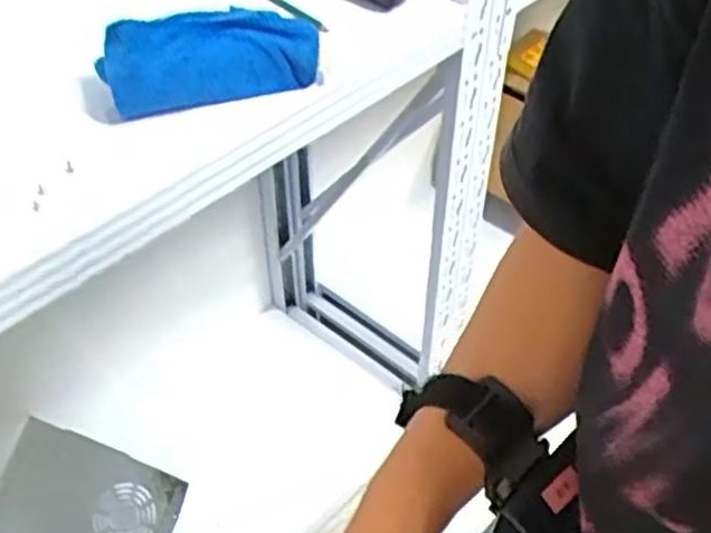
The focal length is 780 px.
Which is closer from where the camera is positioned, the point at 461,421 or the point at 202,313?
the point at 461,421

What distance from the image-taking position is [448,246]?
112.2 cm

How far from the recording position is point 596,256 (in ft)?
1.242

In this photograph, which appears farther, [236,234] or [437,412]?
[236,234]

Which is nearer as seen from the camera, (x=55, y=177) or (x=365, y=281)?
(x=55, y=177)

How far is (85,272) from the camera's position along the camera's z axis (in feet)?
2.034

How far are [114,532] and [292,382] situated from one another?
0.558 meters

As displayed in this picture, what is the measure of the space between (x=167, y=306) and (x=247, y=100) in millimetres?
720

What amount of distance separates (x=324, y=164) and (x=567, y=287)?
92.5 centimetres

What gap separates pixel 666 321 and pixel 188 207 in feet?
1.521

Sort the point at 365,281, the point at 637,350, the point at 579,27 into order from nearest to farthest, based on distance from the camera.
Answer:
the point at 637,350 → the point at 579,27 → the point at 365,281

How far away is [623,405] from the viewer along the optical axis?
12.47 inches

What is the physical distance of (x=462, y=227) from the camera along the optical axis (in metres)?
1.117

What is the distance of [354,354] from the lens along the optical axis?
157.5cm

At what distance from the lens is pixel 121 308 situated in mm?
1291

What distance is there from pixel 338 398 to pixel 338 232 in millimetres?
349

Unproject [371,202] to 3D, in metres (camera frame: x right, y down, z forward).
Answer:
(0.034, -0.133, 1.623)

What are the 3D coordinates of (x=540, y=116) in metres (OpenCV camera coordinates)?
(0.094, -0.076, 0.397)

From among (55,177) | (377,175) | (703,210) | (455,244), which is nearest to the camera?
(703,210)

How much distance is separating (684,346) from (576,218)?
10.7 centimetres

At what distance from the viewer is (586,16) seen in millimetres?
353

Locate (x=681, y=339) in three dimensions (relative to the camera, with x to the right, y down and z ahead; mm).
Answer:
(119, 27, 284)

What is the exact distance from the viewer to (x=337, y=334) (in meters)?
1.590
